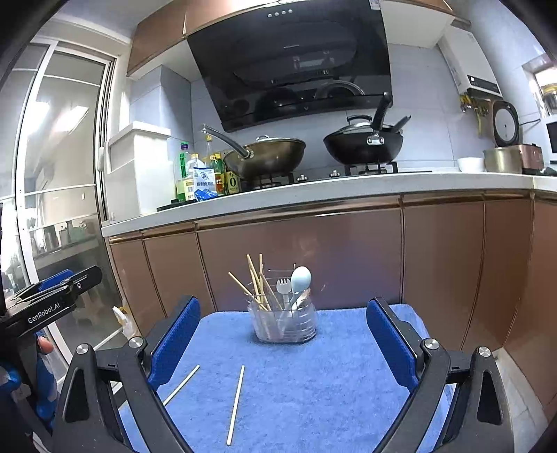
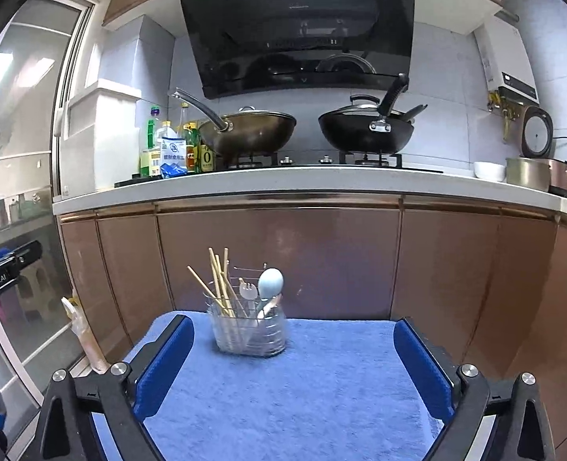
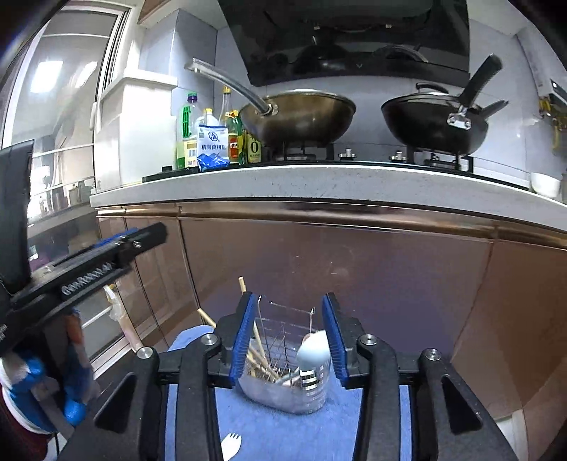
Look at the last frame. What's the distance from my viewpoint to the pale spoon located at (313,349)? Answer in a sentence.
The camera is 19.9 cm from the pale spoon located at (313,349).
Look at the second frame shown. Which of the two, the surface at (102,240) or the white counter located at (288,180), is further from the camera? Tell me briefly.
The surface at (102,240), by depth.
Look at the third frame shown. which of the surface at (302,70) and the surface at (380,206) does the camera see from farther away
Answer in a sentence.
The surface at (302,70) is further away.
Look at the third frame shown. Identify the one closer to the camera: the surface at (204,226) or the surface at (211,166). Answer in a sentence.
The surface at (204,226) sits closer.
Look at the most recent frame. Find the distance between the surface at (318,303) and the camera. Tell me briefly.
Depth: 34.6 cm.
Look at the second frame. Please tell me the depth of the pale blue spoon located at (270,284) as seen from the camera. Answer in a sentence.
I'd say 37.4 cm.
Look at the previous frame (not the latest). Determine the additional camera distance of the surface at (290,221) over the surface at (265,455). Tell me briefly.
Something like 28.0 cm.
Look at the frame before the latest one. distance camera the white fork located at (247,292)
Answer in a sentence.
The white fork located at (247,292) sits about 36.4 cm away.
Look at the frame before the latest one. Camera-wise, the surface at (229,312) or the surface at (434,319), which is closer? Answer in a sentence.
The nearer one is the surface at (229,312).
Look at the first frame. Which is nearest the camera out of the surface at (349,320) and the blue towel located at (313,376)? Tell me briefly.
The blue towel located at (313,376).
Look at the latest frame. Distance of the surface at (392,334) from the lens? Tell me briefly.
31.9 cm or so.
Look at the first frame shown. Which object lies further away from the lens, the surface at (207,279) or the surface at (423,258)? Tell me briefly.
the surface at (207,279)
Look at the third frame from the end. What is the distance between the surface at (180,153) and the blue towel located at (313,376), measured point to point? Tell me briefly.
Roughly 86.9 cm in a straight line.
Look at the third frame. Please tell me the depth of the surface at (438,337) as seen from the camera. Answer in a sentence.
It's 29.1 cm away.
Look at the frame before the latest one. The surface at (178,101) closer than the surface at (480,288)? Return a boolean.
False
